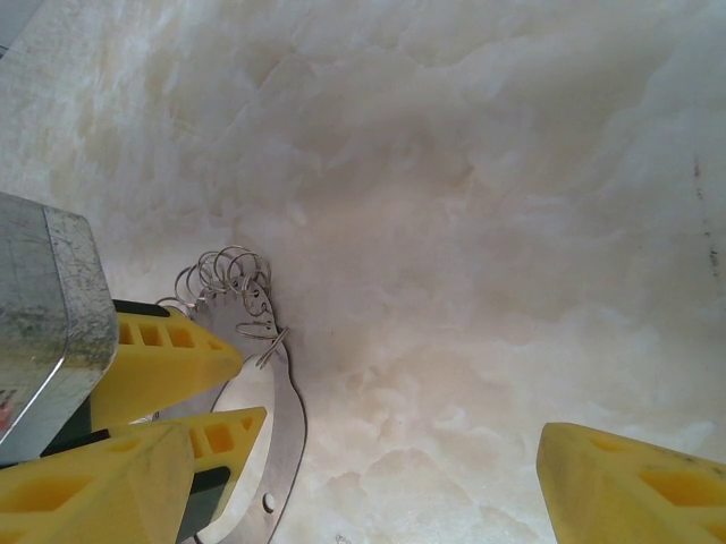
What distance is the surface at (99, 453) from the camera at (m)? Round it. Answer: About 0.08 m.
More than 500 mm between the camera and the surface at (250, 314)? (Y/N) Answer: N.
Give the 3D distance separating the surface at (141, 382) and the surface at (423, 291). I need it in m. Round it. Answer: About 0.11 m.
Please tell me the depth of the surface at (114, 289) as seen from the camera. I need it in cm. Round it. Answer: About 34 cm.
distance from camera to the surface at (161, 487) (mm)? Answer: About 82 mm.
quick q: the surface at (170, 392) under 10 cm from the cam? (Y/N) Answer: N.
